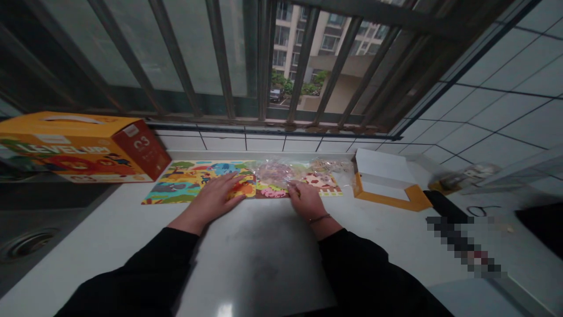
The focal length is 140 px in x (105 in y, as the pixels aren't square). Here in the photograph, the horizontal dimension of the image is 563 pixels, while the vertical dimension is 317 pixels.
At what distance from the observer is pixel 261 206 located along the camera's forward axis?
417 millimetres

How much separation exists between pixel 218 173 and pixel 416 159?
0.954 meters

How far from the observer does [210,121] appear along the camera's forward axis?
0.455m

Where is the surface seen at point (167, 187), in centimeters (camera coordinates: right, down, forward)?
(-36.3, 11.7, 43.5)

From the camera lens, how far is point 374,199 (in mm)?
469

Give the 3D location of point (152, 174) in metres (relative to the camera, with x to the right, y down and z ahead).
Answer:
(-0.414, 0.064, 0.439)

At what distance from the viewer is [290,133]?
1.718 feet

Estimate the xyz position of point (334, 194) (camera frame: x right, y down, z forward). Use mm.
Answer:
(174, 166, 502)

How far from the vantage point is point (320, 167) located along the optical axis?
0.586 metres

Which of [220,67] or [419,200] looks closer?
[220,67]

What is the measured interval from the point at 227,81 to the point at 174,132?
273 mm

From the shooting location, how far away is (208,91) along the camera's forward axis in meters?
0.479

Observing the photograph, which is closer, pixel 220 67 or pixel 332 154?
pixel 220 67

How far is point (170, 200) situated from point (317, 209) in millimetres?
414

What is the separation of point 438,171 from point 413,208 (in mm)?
358

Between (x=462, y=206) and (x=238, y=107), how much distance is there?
3.280 feet

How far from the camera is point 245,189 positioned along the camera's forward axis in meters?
0.471

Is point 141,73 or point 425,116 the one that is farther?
point 425,116

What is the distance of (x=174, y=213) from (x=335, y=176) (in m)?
0.548

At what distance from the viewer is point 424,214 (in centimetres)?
44.4

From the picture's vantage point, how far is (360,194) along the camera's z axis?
1.559ft
